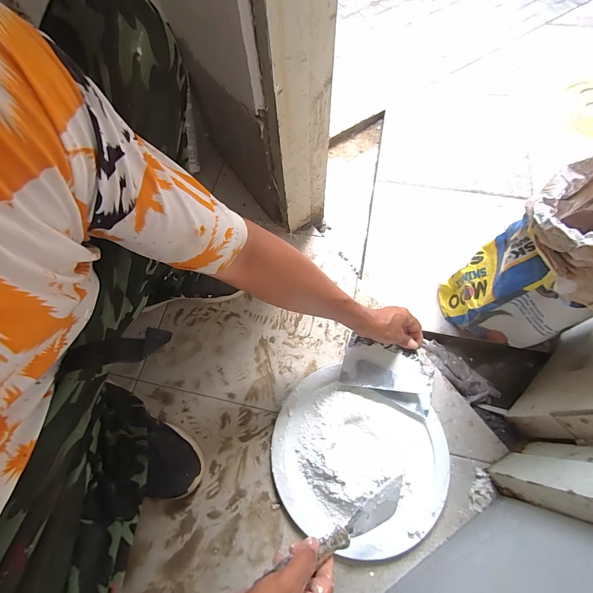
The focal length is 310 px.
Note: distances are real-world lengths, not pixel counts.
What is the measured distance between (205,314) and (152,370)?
0.158 m

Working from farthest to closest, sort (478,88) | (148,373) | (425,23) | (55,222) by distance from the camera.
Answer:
(425,23) > (478,88) > (148,373) > (55,222)

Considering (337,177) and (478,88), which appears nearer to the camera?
(337,177)

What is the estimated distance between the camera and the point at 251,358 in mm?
634

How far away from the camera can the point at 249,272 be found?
0.366 metres

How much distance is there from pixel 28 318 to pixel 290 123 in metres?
0.438

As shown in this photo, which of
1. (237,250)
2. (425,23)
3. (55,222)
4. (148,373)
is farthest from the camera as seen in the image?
(425,23)

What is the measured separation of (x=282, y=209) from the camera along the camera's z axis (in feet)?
2.260

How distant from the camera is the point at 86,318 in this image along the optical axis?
0.896 feet

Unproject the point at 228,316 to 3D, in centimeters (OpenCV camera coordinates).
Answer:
(-14.9, 4.4, 67.4)

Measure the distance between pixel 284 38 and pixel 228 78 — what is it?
184 millimetres

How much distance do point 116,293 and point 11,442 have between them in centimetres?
16.0

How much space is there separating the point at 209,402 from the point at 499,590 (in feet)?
1.620

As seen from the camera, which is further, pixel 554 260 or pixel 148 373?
pixel 148 373

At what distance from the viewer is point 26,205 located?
171 mm

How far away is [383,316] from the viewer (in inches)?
20.25

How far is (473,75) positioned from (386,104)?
1.067ft

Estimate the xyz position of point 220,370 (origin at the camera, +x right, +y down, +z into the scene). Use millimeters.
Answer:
(-155, 152, 630)

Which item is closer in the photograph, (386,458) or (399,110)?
(386,458)

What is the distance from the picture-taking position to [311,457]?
526 millimetres

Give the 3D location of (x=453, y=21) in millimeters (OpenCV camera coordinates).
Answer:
(640, -1122, 1251)

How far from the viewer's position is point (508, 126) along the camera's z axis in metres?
0.975

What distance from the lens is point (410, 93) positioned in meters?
1.141
